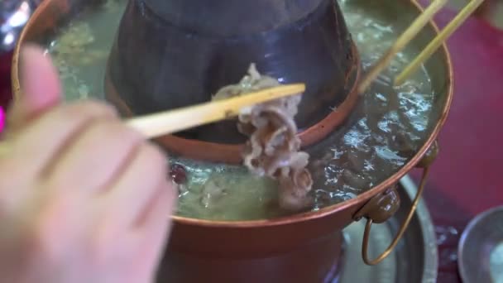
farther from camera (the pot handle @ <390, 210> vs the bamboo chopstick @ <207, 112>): The pot handle.
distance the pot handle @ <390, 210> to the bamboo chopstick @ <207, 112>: 275 mm.
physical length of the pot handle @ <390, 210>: 118 mm.
